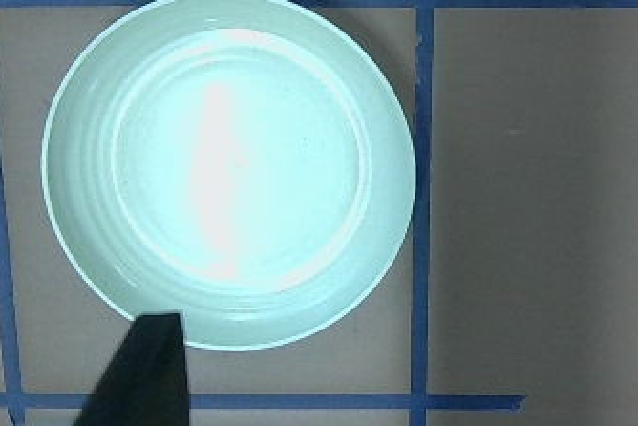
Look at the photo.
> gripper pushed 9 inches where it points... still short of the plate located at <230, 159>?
yes
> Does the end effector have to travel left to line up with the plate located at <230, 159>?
yes
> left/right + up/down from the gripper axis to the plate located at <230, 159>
4.1 inches left and 2.0 inches down
